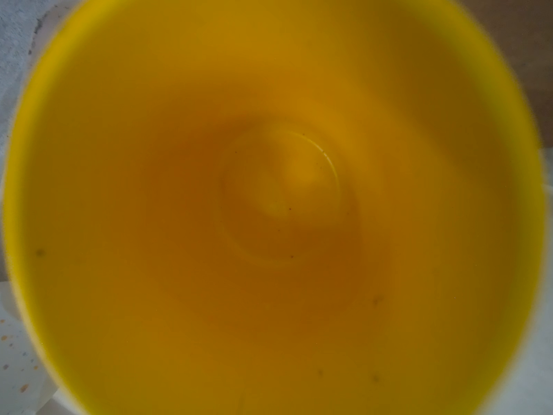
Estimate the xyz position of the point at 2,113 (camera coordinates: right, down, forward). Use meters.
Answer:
(-0.202, -0.065, 0.157)

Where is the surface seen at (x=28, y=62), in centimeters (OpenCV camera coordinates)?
(-17.2, -9.5, 15.0)

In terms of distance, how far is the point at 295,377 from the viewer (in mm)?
65

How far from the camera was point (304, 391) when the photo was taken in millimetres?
61

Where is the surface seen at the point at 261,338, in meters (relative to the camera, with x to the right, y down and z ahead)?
(-0.006, 0.044, 0.083)

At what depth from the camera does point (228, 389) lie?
60 millimetres

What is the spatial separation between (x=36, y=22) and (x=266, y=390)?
24.3cm

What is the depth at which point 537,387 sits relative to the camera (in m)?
0.123

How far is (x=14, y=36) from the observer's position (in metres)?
0.149

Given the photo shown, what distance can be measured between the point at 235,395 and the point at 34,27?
0.783 feet

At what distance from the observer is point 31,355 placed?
12.8 centimetres

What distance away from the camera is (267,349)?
78 millimetres

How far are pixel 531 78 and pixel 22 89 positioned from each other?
0.291 meters

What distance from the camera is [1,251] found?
159mm

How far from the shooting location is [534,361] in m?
0.122
